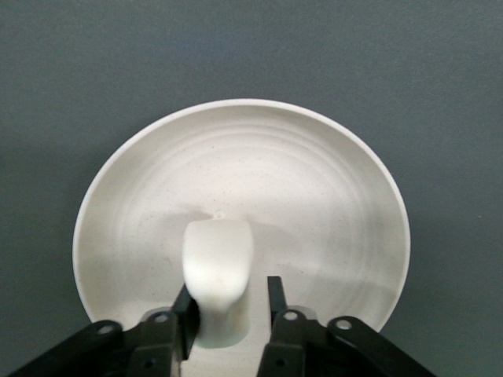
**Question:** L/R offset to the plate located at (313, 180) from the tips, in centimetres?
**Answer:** Right 4.8 centimetres.

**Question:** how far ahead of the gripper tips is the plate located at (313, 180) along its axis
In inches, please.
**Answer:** ~1.3 inches.

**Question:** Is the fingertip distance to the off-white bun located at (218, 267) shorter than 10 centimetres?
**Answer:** Yes.

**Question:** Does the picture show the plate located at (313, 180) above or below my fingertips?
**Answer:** Above.

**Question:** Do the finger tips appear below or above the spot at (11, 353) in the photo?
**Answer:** Above.

